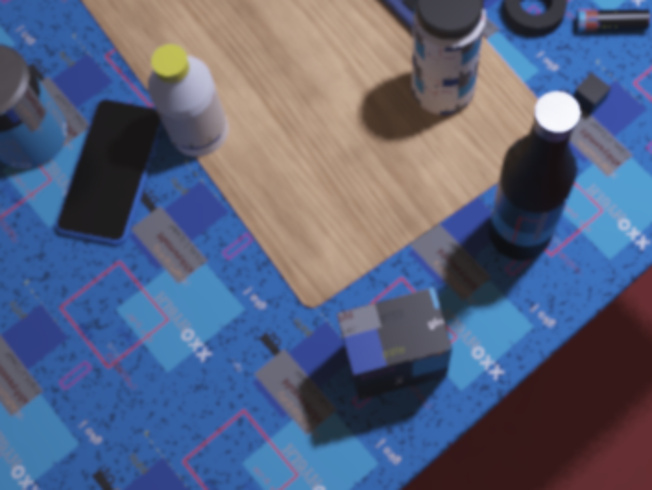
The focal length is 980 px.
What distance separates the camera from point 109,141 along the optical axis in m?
0.956

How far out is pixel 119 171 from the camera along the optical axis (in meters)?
0.945

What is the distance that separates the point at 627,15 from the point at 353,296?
38.6 centimetres

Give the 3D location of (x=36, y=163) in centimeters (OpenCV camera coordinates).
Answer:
(-27.4, -7.7, 95.2)

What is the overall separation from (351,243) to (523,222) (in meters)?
0.173

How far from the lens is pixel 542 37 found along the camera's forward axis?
971mm

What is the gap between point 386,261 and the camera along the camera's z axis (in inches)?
35.48

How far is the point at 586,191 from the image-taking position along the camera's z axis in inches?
35.85

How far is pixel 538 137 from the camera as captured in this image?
0.704 meters

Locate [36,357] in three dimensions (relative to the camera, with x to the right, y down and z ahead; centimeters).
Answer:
(-26.0, 10.1, 89.5)

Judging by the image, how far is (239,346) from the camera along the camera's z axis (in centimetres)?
88.4

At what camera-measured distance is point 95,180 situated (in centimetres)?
94.3
